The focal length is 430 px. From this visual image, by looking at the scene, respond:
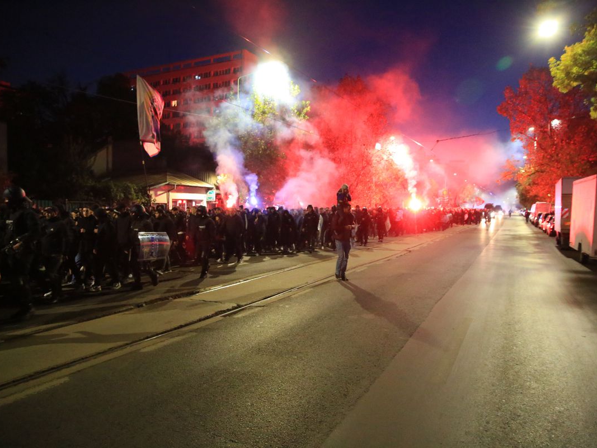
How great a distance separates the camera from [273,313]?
7068 millimetres

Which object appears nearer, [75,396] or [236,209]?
[75,396]

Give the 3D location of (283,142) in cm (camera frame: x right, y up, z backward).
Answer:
(-110, 618, -3292)

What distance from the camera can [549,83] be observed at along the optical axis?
32.1 metres

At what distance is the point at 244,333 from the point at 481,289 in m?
5.66

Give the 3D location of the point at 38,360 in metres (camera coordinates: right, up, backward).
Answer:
(-2.93, -1.54, -4.93)

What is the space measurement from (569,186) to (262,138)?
20289mm

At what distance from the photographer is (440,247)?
19.7 meters

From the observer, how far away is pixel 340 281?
10138mm

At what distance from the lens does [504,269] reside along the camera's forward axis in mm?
12357

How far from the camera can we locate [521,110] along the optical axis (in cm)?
3312

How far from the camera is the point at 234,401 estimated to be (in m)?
3.86

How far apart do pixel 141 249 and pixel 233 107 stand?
87.8ft

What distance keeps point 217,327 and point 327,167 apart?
1072 inches

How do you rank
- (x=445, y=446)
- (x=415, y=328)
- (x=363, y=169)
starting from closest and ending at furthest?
(x=445, y=446) < (x=415, y=328) < (x=363, y=169)

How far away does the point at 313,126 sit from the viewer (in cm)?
3314

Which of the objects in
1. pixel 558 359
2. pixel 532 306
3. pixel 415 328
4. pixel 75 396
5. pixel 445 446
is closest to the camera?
pixel 445 446

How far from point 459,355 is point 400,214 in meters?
25.5

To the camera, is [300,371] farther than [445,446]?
Yes

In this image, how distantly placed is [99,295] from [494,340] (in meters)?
7.15

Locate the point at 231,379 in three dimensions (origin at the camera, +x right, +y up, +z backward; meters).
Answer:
(-0.67, -1.56, -4.36)

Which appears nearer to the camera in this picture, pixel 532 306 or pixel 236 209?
pixel 532 306

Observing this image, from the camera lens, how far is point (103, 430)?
338 cm
